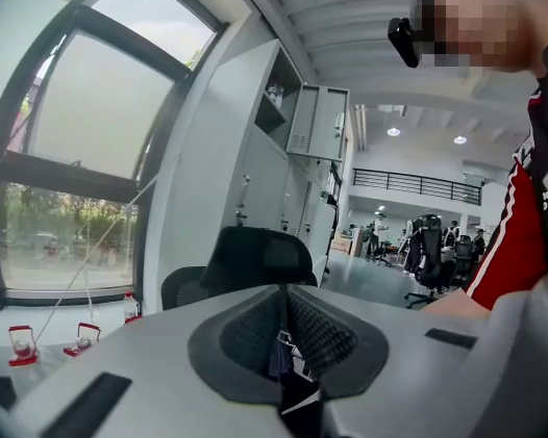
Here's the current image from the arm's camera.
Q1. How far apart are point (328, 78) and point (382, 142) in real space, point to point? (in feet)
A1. 15.9 ft

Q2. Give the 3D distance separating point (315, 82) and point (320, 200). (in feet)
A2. 5.4 ft

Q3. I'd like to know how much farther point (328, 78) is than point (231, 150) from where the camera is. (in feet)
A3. 3.5 ft

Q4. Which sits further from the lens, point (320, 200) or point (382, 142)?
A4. point (382, 142)

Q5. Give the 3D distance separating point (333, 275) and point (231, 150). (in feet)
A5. 9.3 ft

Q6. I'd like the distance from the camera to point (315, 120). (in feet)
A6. 2.2 ft

